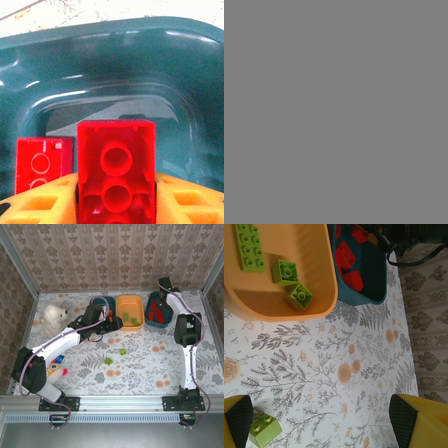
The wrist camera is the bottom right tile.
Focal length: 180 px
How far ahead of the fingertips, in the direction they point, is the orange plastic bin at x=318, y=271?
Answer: 23.6cm
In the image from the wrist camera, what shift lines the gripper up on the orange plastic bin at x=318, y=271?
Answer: Left: 0.1cm, up: 3.9cm
